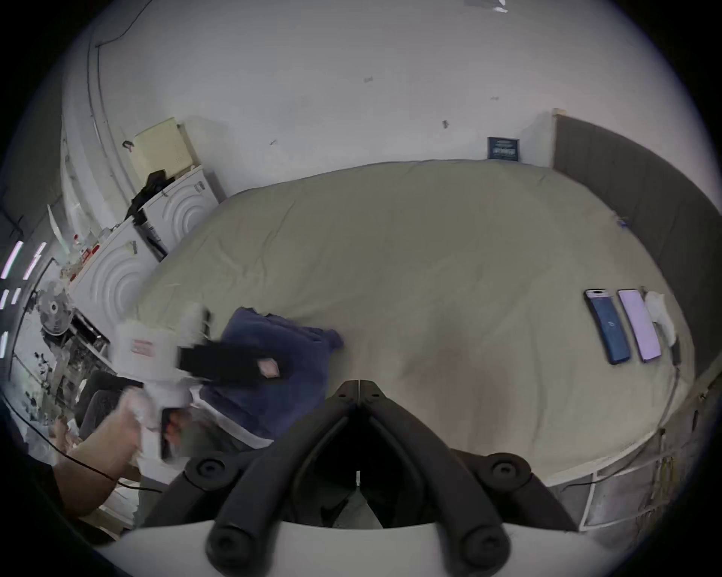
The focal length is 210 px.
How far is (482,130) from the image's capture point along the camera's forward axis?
0.754m

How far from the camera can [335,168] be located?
1.095 meters

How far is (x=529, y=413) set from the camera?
17.9 cm

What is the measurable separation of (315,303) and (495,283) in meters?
0.318

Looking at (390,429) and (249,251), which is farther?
(249,251)

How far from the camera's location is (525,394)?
0.197m

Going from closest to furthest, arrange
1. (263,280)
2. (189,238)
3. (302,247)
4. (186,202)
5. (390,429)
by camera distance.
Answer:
(390,429) < (263,280) < (302,247) < (189,238) < (186,202)

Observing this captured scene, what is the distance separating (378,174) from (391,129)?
1.055 feet

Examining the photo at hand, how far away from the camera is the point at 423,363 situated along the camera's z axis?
265 millimetres

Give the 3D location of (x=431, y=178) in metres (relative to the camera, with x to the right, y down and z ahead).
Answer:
(0.257, -0.403, 0.690)

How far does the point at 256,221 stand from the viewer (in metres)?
0.732

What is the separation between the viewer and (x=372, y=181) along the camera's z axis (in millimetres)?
769

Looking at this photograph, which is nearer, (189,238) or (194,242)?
(194,242)

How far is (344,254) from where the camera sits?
0.456 m

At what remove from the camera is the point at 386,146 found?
952 millimetres

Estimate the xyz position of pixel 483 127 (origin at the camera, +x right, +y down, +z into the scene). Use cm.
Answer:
(60.5, -80.3, 74.3)

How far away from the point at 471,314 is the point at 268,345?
11.15 inches

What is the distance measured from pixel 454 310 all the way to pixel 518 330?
106mm

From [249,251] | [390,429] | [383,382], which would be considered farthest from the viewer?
[249,251]

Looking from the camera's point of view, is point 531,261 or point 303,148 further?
point 303,148

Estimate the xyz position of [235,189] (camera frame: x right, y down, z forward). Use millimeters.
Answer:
(-951, -756, 1322)

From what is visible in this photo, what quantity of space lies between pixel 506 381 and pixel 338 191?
30.33 inches

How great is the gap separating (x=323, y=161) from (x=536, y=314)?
1.227m
